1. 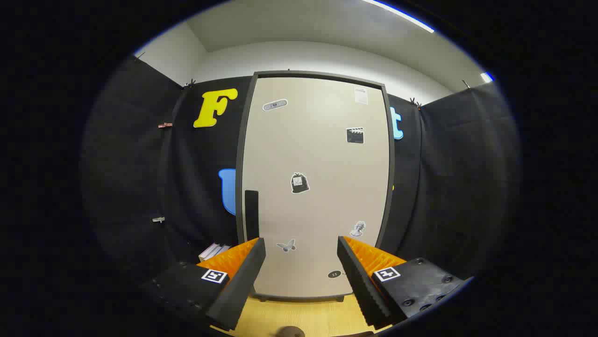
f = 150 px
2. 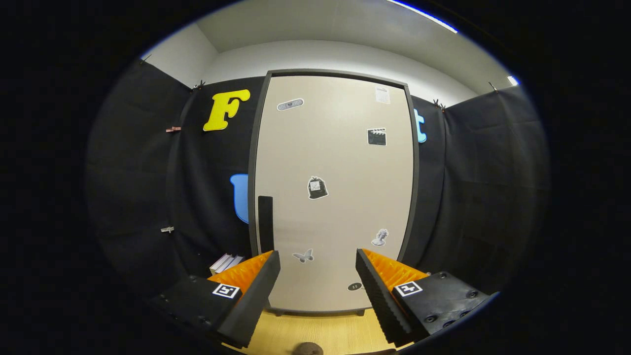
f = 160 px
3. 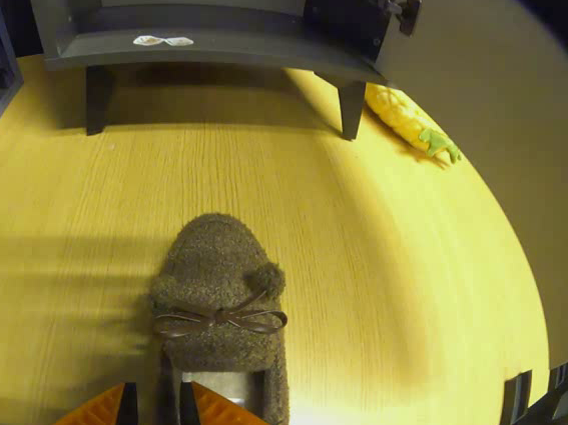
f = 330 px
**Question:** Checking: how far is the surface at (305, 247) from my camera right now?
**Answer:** 30.8 cm

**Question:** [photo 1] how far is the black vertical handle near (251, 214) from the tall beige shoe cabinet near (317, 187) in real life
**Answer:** 16.9 cm

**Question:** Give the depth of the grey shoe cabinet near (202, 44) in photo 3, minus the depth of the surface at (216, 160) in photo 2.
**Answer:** -47.3 cm

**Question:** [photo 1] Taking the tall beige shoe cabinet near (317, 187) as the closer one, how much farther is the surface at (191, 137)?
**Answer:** 42.0 cm

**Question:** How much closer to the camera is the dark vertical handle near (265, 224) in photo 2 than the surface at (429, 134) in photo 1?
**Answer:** 46.7 cm

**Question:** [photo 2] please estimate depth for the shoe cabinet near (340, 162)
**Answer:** 32.0 cm

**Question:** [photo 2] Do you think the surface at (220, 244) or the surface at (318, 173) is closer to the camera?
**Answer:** the surface at (318, 173)

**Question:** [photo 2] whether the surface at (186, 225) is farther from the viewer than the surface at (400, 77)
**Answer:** no

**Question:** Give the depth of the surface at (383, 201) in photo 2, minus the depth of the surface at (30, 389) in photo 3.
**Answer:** 17.8 cm

